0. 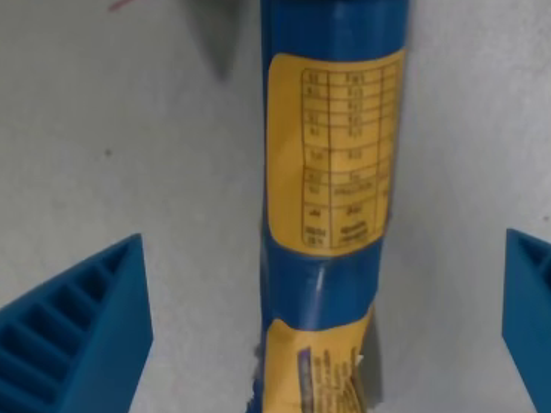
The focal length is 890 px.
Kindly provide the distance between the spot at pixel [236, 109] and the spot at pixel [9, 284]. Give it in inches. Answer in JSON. {"value_in": 3.4}
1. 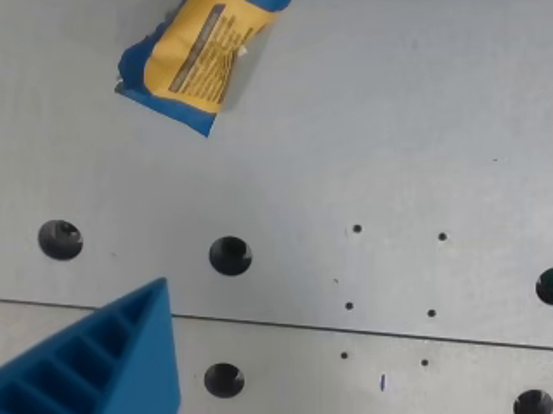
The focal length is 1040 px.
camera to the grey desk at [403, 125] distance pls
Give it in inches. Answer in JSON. {"value_in": 16.8}
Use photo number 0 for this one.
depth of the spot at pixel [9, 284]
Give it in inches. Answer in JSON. {"value_in": 10.5}
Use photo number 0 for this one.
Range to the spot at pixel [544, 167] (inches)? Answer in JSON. {"value_in": 9.8}
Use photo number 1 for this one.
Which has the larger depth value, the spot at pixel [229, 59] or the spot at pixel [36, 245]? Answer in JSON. {"value": "spot at pixel [36, 245]"}
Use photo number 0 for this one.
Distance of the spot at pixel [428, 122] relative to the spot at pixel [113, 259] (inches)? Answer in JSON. {"value_in": 4.7}
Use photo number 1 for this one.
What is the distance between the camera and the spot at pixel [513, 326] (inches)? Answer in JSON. {"value_in": 17.9}
